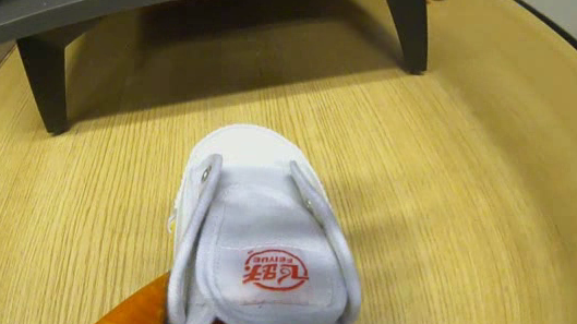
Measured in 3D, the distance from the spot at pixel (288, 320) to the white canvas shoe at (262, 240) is 4 cm.
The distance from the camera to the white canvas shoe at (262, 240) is 13 cm.
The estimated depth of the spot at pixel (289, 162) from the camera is 17 cm.
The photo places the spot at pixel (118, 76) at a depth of 29 cm.
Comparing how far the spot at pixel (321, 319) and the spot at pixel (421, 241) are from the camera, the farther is the spot at pixel (421, 241).
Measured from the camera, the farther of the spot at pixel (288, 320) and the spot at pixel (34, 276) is the spot at pixel (34, 276).
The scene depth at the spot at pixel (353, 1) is 40 cm.
